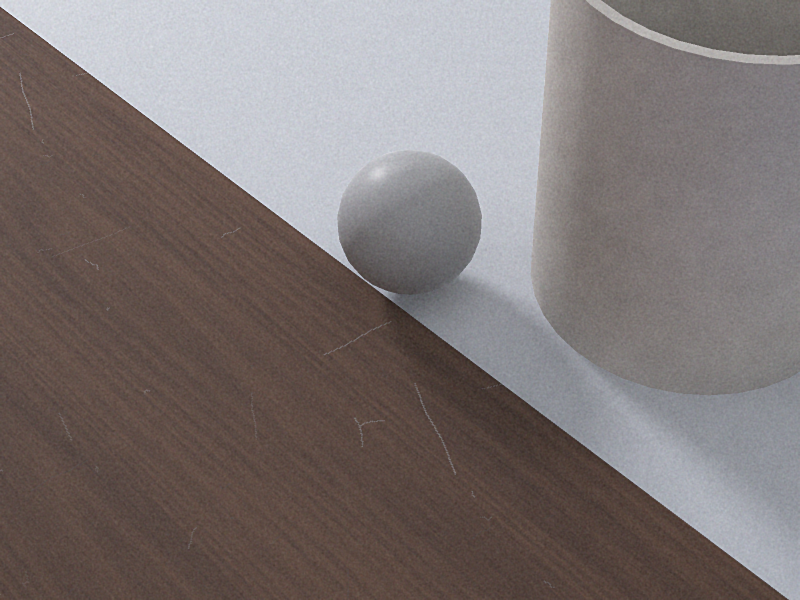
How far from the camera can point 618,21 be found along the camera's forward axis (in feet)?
0.972

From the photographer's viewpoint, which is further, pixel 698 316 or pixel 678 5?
pixel 678 5

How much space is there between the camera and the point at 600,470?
344 millimetres

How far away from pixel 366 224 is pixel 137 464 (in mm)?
86

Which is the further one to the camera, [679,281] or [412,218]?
[412,218]

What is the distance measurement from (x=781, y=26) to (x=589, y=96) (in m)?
0.087

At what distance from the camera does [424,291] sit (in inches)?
14.74

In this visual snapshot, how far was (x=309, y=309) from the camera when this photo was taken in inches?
15.12

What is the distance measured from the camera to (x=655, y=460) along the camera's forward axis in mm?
348

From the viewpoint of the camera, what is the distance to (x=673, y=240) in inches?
12.83

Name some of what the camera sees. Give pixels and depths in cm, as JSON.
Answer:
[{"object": "ball", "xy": [409, 222], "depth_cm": 35.9}]

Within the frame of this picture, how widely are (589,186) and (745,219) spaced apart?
0.038m

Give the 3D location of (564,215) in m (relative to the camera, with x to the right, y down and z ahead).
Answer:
(0.042, -0.021, 0.349)

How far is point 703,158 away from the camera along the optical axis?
1.004 ft

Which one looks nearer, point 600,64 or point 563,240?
point 600,64

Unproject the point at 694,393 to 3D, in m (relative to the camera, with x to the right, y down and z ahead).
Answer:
(0.078, 0.025, 0.363)

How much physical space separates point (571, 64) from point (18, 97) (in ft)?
0.698

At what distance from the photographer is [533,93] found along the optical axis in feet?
1.483
